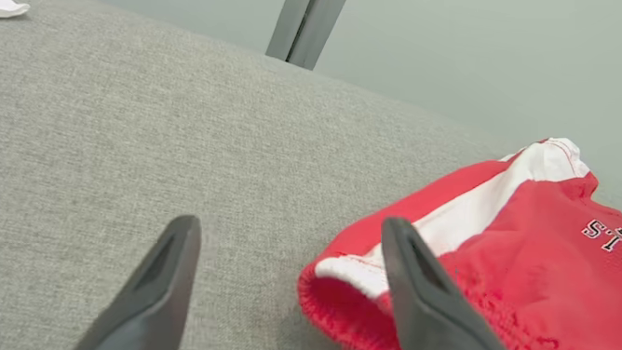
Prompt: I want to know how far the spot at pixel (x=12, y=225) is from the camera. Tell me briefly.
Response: Approximately 0.15 meters.

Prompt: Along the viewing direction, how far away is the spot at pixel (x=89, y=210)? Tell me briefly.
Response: 0.17 meters from the camera.

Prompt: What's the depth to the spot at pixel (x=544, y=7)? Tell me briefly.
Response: About 0.69 meters from the camera.

